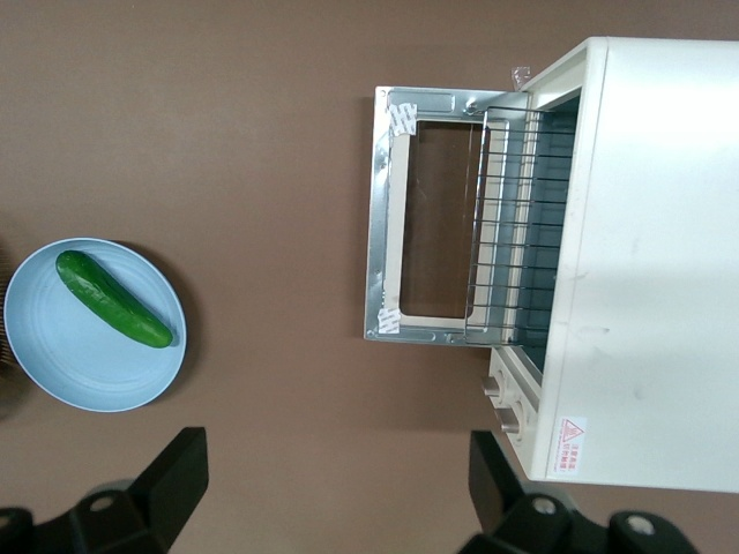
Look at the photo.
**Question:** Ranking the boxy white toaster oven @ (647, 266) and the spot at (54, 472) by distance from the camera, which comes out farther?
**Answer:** the spot at (54, 472)

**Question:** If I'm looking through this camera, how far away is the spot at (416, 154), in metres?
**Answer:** 0.529 metres

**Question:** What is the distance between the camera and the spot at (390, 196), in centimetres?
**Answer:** 50.3 centimetres

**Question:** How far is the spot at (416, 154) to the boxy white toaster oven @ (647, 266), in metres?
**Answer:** 0.284 metres

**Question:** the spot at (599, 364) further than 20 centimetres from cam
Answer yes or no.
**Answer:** yes

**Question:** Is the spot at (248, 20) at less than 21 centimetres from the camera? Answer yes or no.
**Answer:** no

